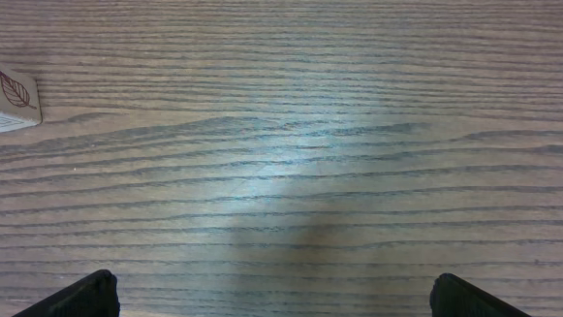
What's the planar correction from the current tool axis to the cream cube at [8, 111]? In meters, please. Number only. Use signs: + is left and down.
0.155, -0.030
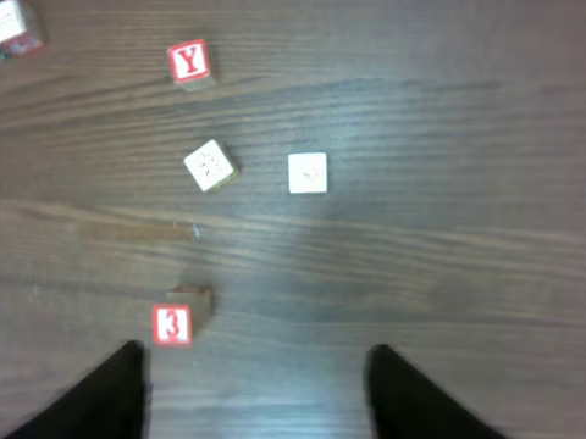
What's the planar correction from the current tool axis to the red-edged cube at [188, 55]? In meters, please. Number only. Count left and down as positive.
0.064, -0.058
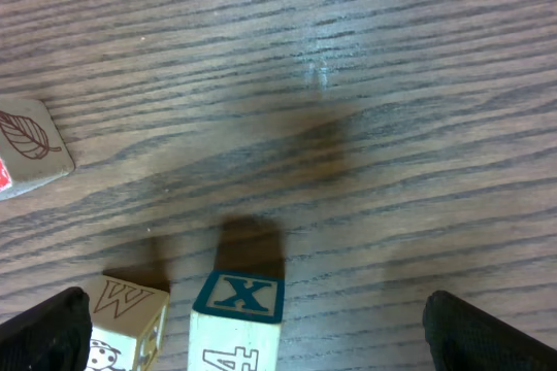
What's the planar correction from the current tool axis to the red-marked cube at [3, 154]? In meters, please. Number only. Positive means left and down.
0.081, -0.037
